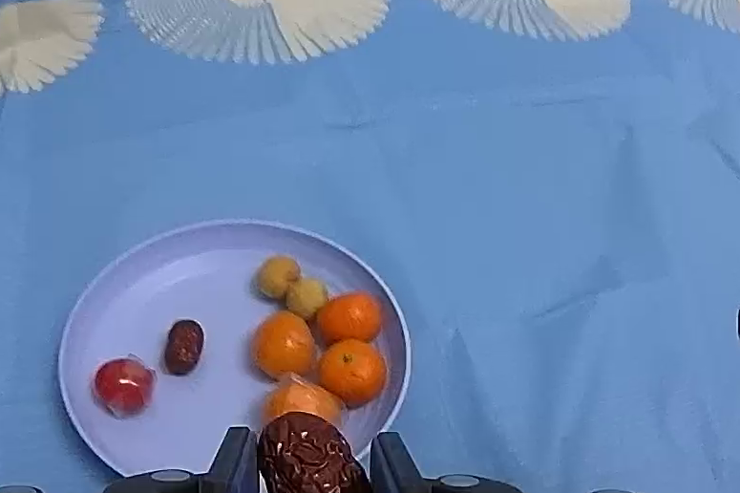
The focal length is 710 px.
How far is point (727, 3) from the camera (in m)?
0.77
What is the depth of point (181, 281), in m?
0.45
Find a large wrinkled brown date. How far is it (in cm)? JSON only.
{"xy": [320, 492], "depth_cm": 13.1}
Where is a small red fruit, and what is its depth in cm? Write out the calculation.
Position in the image: (124, 384)
Edges: (124, 357), (124, 417)
Span in pixels = 417 - 357 = 60 px
Physical span ≈ 3.3 cm
Distance = focal length × physical span / span in pixels = 710 × 3.3 / 60 = 39.0 cm
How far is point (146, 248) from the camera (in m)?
0.45
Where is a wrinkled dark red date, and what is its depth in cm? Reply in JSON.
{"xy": [182, 350], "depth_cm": 40.4}
